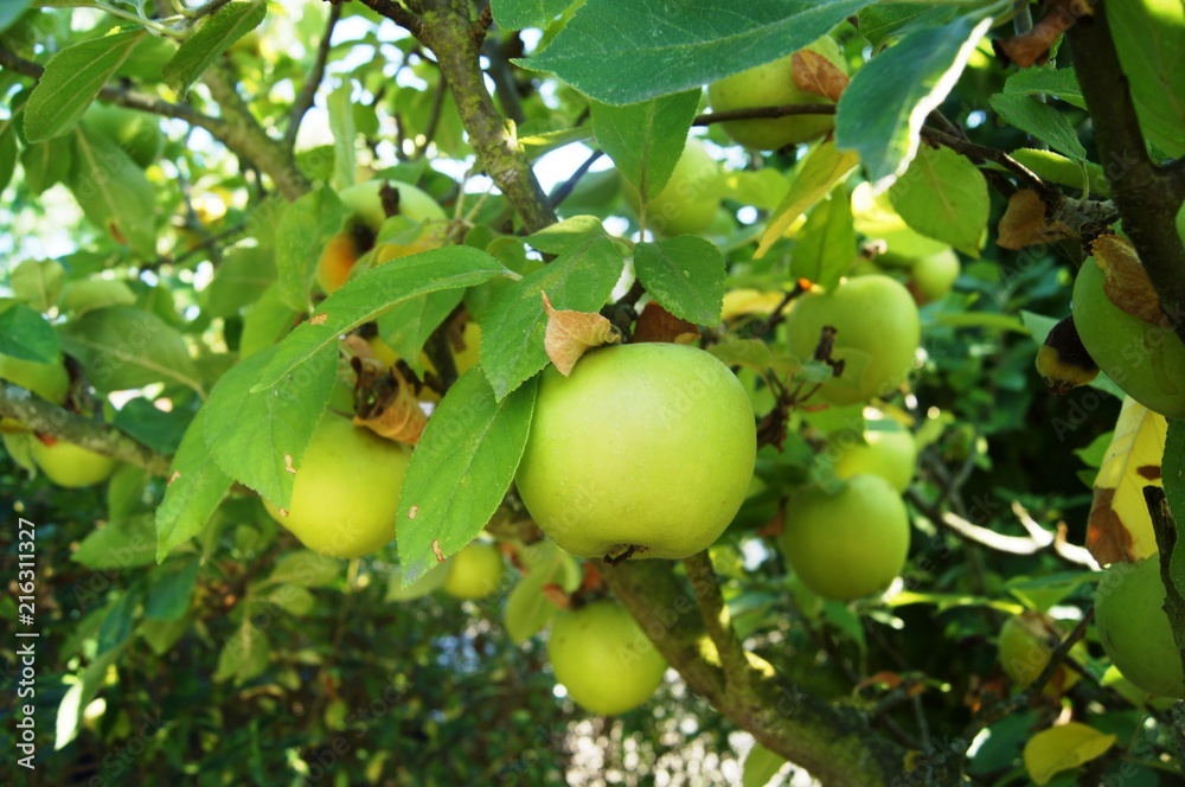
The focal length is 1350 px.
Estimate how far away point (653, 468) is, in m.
0.420
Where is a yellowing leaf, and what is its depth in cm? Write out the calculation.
Position in the image: (1127, 487)
Edge pixels: (1113, 562), (1142, 405)
Span in the image = sqrt((1142 - 1113)^2 + (562 - 405)^2) = 160 px
Real span: about 5.8 cm
Depth = focal length * real span / span in the image = 1350 * 5.8 / 160 = 48.9 cm
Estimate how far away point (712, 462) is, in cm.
42.8
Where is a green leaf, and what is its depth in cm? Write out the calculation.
Position in the image: (379, 300)
Edge pixels: (254, 388), (484, 253)
Span in the image = sqrt((484 - 254)^2 + (388 - 253)^2) = 267 px
Real span: about 8.4 cm
Depth = focal length * real span / span in the image = 1350 * 8.4 / 267 = 42.5 cm
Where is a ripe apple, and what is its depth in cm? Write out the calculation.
Position in the image: (639, 452)
Edge pixels: (523, 501), (750, 407)
Span in the image = sqrt((750 - 523)^2 + (501 - 407)^2) = 246 px
Real span: about 7.8 cm
Depth = focal length * real span / span in the image = 1350 * 7.8 / 246 = 42.8 cm
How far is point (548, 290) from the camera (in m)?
0.436
